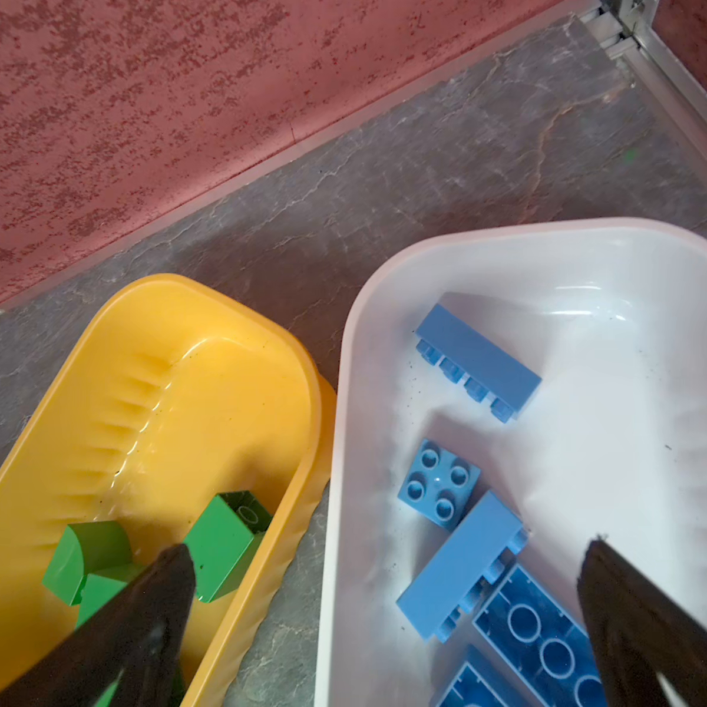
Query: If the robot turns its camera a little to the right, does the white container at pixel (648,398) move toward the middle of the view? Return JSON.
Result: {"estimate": "yes"}
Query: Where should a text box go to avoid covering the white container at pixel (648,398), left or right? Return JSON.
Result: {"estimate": "left"}
